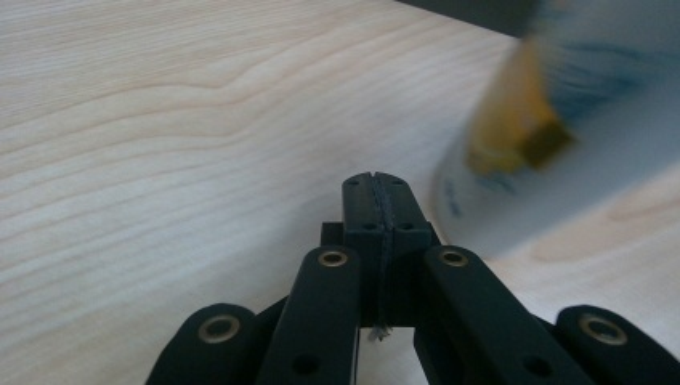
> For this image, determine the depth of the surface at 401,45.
About 16.4cm
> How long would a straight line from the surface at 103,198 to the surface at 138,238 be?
About 2.2cm
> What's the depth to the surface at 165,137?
About 13.6cm
